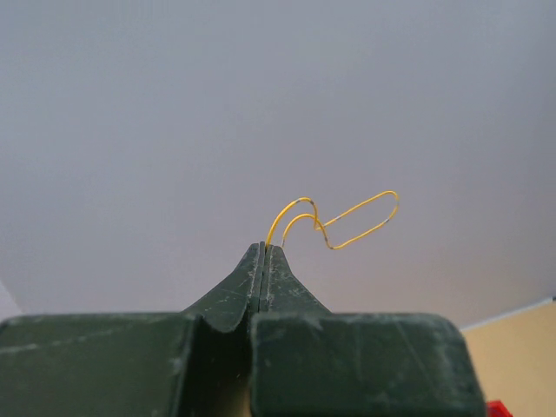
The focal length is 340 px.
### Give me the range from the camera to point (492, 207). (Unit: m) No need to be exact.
0.69 m

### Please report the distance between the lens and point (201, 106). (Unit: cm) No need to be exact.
49 cm

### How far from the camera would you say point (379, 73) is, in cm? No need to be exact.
52 cm

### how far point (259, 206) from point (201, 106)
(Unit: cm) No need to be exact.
19 cm

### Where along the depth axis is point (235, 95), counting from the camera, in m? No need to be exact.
0.50 m

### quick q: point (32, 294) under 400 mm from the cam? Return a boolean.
false

